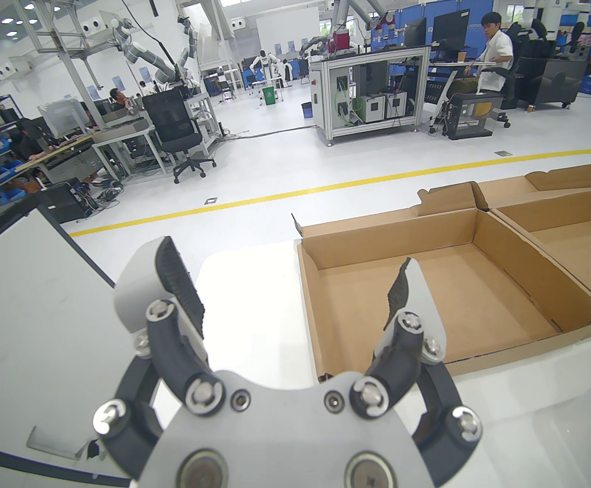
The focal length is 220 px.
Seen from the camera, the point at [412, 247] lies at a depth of 392 mm.
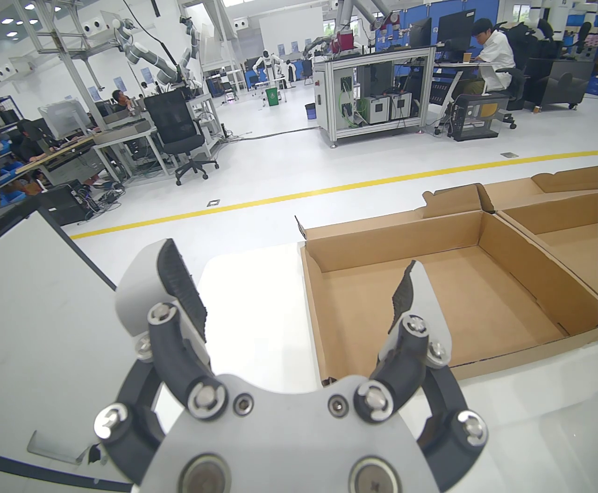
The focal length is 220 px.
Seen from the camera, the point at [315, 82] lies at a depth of 2909 mm.
